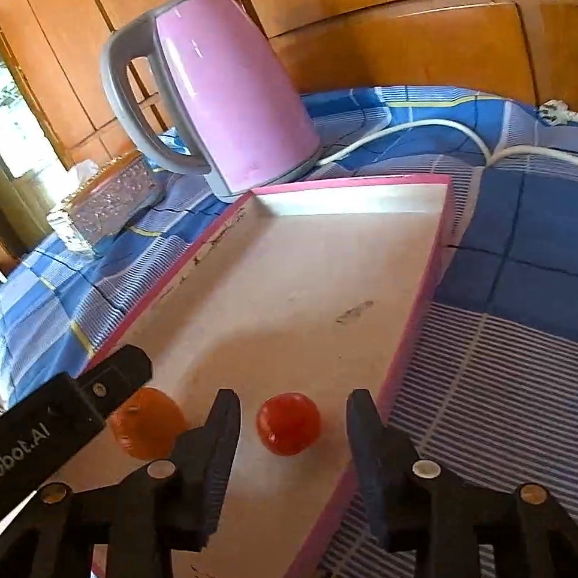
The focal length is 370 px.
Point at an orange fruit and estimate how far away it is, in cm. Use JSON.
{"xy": [148, 421], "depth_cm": 16.6}
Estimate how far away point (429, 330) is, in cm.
18.8
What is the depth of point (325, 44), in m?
0.43
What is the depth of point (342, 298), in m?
0.22
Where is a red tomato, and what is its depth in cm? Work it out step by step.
Pixel: (288, 419)
Endpoints: (259, 438), (318, 409)
Size in pixels = sqrt((318 - 259)^2 + (438 - 409)^2) = 66 px
Real size ≈ 2.8 cm
Distance from the camera = focal length * real size / size in pixels = 370 * 2.8 / 66 = 15.7 cm
